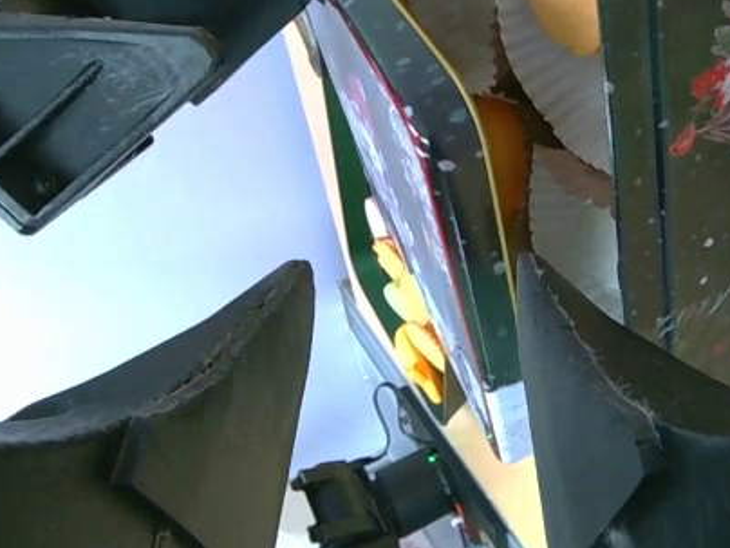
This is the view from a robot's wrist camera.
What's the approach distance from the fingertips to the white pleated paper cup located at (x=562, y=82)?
roughly 8 cm
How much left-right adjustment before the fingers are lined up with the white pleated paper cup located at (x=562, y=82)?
right 4 cm
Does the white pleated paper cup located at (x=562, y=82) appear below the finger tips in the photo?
no
